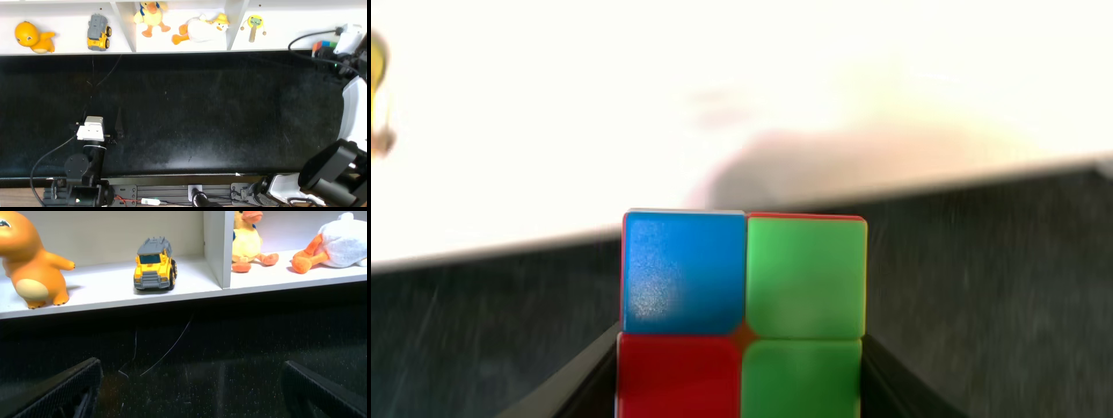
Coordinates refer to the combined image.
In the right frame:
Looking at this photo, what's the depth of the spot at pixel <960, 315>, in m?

0.250 meters.

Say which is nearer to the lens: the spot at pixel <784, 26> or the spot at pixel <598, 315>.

The spot at pixel <784, 26>.

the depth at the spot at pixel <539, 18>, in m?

0.201 meters.

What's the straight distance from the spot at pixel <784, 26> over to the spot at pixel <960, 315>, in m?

0.213 meters.

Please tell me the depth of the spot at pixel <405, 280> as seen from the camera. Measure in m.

0.255 meters.

